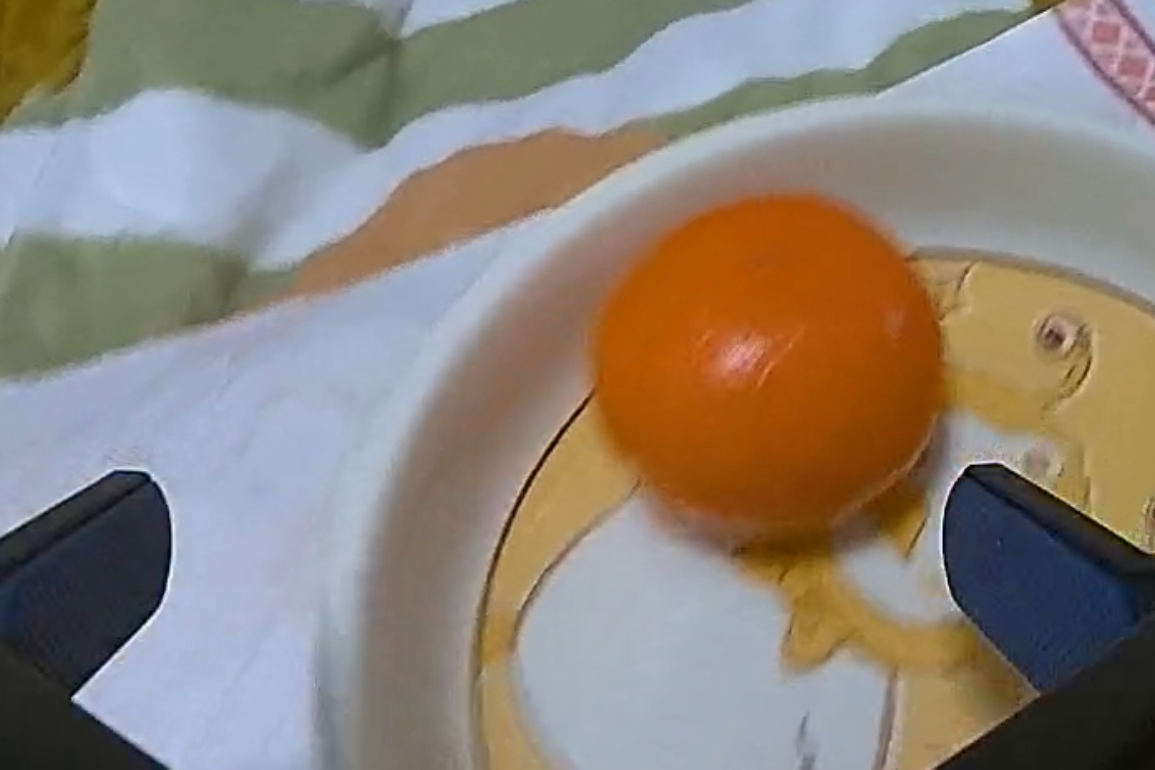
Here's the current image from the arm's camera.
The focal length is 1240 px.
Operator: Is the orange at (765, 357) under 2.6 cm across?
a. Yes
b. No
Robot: b
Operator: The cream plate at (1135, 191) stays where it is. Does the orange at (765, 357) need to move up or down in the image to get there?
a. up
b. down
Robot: a
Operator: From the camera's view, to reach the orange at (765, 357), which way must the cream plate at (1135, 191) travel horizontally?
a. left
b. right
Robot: a
